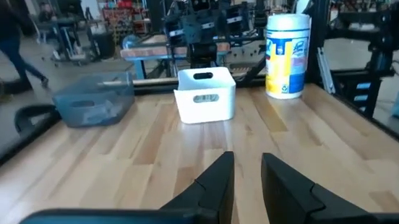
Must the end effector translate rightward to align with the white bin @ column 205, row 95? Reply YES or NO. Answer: NO
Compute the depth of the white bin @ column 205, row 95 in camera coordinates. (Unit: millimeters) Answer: around 510mm
